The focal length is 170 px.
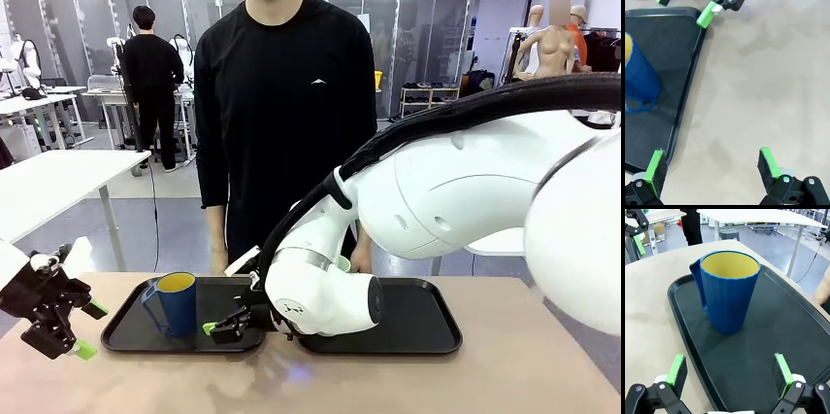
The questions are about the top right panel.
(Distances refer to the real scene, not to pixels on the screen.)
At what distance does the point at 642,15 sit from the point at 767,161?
405mm

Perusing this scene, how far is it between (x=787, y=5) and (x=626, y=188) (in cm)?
43.3

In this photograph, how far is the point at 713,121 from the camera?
26.8 centimetres

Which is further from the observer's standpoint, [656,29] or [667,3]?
[656,29]

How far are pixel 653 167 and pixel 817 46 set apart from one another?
1.168 feet

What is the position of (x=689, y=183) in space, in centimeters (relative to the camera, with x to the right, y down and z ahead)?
(-5.9, 13.1, 24.3)

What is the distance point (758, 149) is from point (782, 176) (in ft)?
0.529

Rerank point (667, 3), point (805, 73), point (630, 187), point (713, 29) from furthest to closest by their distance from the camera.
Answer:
point (713, 29) → point (805, 73) → point (667, 3) → point (630, 187)

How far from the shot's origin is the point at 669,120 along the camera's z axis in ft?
0.872

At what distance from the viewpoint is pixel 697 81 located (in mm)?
285

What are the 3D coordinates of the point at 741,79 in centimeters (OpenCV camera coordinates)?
(2.5, -4.0, 28.5)

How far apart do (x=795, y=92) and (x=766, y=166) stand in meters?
0.200

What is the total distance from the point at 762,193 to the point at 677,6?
405mm

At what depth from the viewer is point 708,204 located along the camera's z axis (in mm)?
234

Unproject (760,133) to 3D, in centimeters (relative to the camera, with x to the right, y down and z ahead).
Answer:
(5.4, 5.0, 26.3)

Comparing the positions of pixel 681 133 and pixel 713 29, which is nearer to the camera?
pixel 681 133

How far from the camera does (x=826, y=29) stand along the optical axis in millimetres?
317

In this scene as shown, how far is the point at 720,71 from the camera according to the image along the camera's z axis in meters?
0.289

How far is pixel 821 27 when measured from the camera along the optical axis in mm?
317

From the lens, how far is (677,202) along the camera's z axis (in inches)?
9.19

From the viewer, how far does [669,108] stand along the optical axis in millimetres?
271

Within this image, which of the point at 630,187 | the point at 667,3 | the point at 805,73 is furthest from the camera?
the point at 805,73

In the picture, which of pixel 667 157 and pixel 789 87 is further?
pixel 789 87
